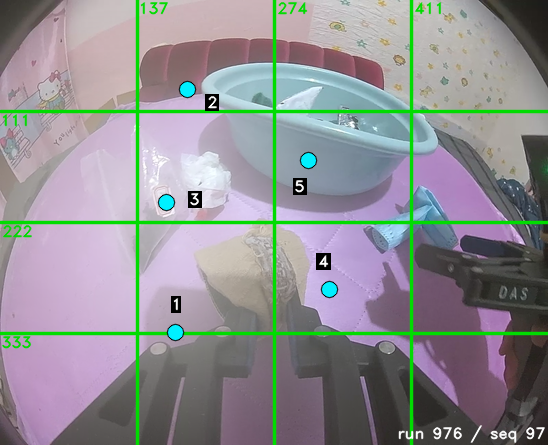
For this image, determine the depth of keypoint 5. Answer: About 15.3 centimetres
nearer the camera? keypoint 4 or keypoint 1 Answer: Keypoint 1
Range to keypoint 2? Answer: About 72.9 centimetres
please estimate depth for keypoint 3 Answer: About 13.8 centimetres
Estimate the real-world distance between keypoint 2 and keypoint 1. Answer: About 100.0 centimetres
